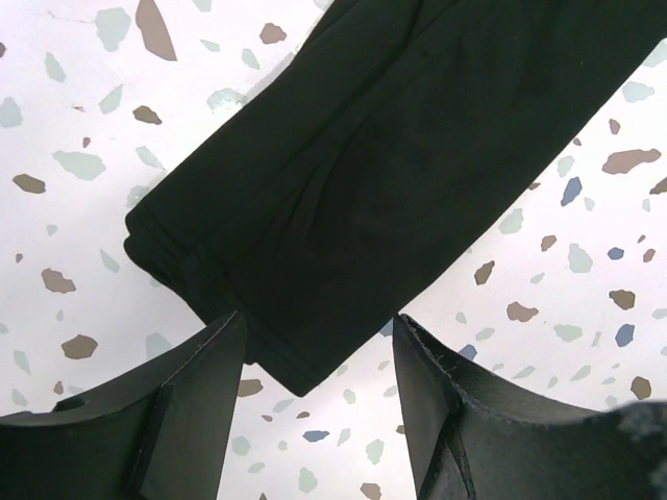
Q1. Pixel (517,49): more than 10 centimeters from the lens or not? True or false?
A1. True.

